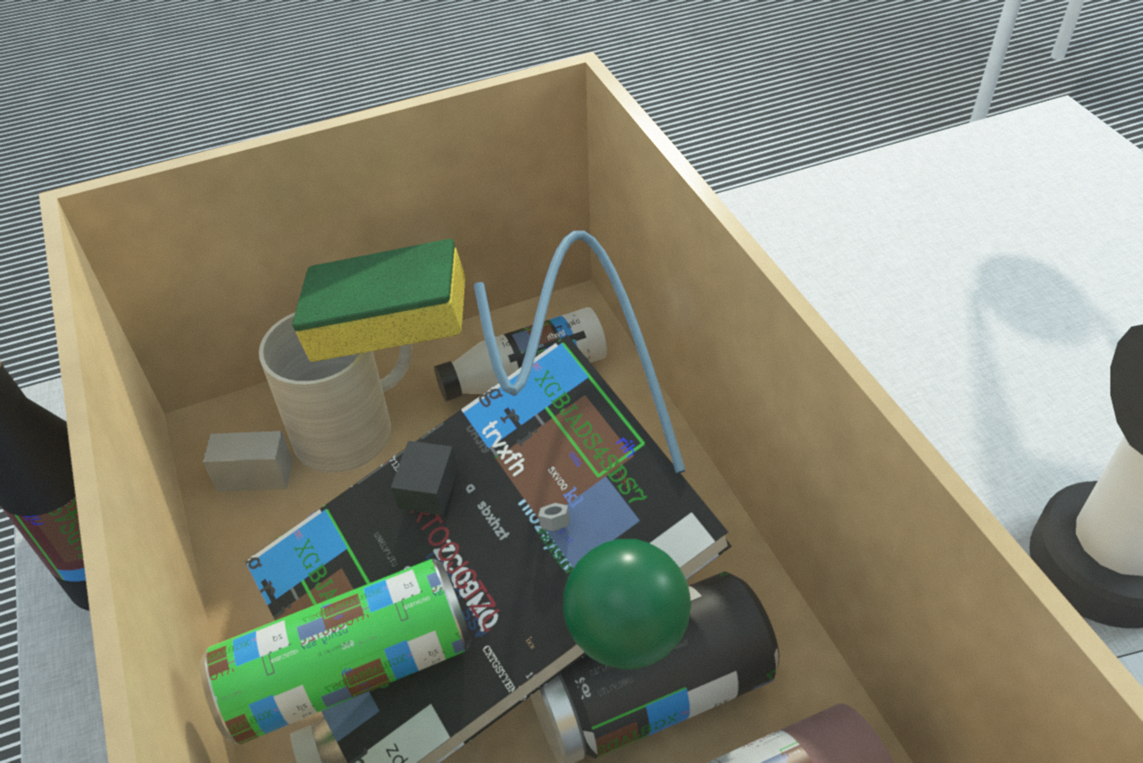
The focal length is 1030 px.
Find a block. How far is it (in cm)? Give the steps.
Location: (248, 461)
Opposite edges: (204, 463), (292, 459)
Apparent size = sqrt((292 - 204)^2 + (463 - 459)^2) = 88 px
Actual size: about 6.3 cm
Depth = focal length * actual size / apparent size = 1030 * 6.3 / 88 = 73.7 cm
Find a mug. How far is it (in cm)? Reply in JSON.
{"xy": [330, 406], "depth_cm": 73.7}
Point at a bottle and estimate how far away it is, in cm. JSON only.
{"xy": [513, 351], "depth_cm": 81.2}
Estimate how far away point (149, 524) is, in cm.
61.7
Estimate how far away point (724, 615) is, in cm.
61.6
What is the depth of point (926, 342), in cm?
86.6
